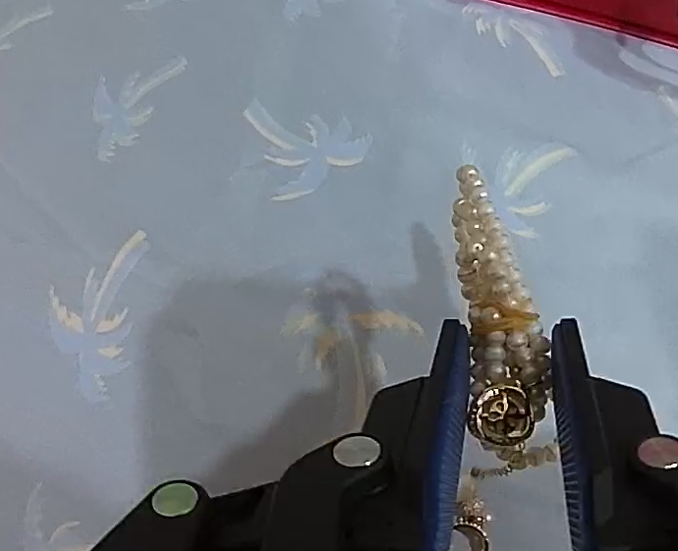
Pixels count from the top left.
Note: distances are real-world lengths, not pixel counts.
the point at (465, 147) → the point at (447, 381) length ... 5.5 in
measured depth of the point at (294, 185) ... 8.4 in
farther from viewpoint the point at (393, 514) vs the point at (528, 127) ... the point at (528, 127)
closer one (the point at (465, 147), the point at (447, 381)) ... the point at (447, 381)
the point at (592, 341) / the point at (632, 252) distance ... 1.5 in
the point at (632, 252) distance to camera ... 7.7 in
